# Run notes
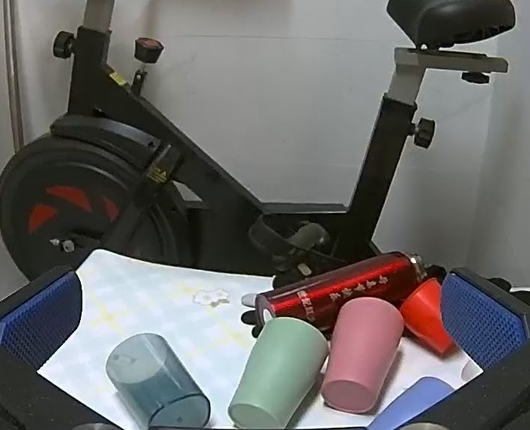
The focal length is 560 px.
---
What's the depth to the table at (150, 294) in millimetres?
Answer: About 701mm
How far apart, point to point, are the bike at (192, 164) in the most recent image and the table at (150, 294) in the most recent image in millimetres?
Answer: About 431mm
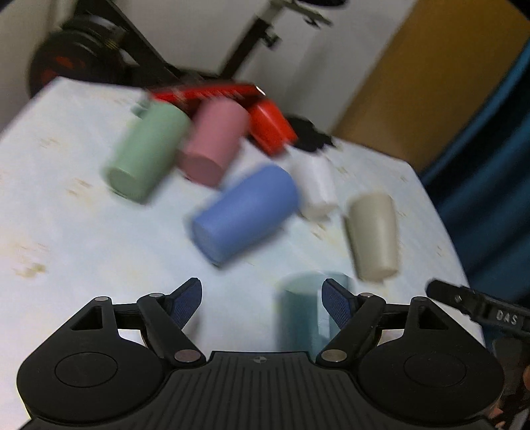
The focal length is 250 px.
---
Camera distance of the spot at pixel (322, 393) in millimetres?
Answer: About 44mm
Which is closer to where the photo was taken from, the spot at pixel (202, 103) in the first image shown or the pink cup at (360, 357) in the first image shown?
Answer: The pink cup at (360, 357) in the first image shown
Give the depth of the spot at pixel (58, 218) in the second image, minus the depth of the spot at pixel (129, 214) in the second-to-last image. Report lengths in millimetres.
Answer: -913mm
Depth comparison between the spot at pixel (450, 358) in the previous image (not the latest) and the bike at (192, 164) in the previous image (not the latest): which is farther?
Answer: The bike at (192, 164) in the previous image (not the latest)
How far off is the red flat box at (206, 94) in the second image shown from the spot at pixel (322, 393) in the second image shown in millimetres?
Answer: About 357mm
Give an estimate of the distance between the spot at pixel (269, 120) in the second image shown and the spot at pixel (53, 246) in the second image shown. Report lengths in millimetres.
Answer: About 325mm
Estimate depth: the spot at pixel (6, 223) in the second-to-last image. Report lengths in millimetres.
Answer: About 1248mm
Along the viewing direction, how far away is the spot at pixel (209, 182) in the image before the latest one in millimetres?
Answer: About 1090mm
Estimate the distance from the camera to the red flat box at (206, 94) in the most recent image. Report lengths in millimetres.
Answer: About 315mm
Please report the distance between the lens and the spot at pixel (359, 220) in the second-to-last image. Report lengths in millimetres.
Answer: About 1045mm
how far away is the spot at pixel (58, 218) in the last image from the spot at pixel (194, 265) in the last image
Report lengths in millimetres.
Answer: About 175mm
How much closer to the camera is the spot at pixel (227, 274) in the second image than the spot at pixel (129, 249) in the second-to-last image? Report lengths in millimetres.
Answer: 940mm
